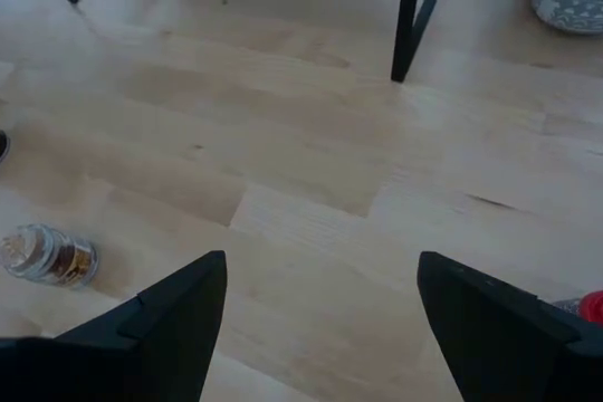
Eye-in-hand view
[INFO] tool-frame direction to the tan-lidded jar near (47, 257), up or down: Down
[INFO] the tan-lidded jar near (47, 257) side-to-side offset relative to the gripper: Left by 18 centimeters
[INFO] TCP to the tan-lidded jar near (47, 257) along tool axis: 13 centimeters
